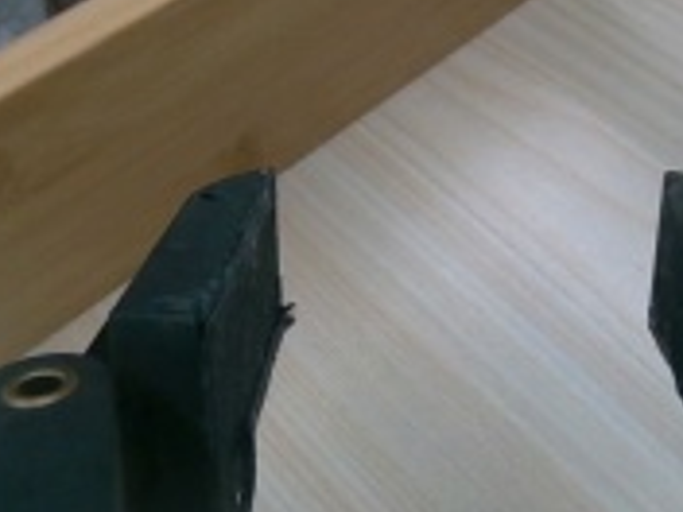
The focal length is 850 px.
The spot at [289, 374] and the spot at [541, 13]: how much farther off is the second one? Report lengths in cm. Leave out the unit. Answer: 5.4
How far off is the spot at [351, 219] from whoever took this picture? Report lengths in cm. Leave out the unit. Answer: 22.6
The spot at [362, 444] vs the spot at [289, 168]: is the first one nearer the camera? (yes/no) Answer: Yes
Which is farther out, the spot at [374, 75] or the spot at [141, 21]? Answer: spot at [374, 75]
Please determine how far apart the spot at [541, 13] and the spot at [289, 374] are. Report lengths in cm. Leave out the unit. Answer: 14.0
